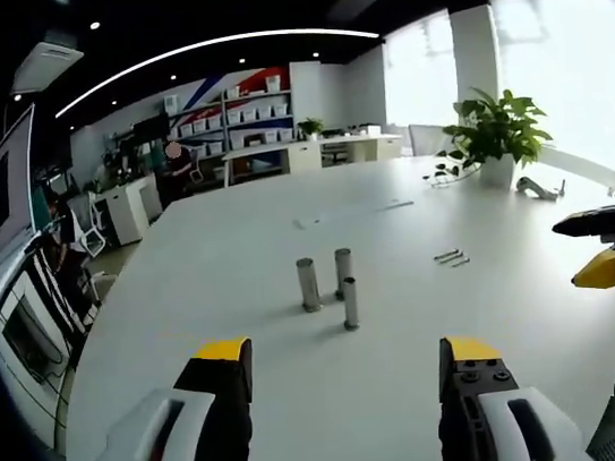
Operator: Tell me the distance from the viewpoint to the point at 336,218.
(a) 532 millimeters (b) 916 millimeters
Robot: a
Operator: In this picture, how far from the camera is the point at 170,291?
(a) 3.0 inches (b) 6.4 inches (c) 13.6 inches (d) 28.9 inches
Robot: c
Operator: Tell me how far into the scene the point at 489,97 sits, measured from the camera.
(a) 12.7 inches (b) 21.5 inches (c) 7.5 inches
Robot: b
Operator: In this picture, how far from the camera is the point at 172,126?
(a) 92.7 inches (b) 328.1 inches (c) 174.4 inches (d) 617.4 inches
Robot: c
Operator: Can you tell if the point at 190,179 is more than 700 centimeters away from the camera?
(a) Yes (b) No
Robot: b
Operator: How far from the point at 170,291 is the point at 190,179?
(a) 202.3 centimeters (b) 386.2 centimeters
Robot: b
